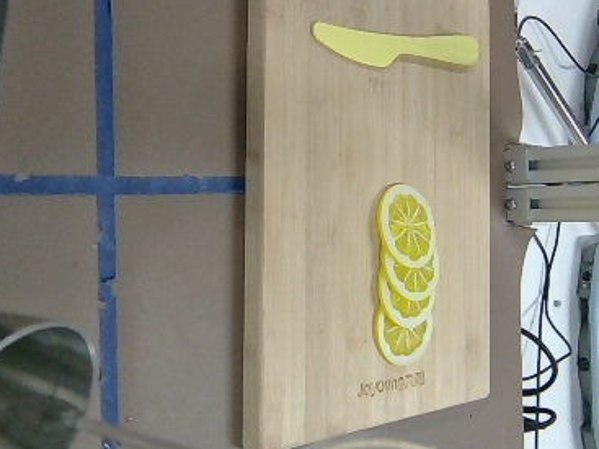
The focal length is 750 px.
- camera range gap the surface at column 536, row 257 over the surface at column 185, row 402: 17.8 inches
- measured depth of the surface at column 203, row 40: 17.1 inches
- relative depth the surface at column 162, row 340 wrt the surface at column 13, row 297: 2.2 inches
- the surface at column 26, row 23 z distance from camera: 14.3 inches
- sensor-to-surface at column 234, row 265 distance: 17.7 inches
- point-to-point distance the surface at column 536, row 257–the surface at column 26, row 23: 26.4 inches
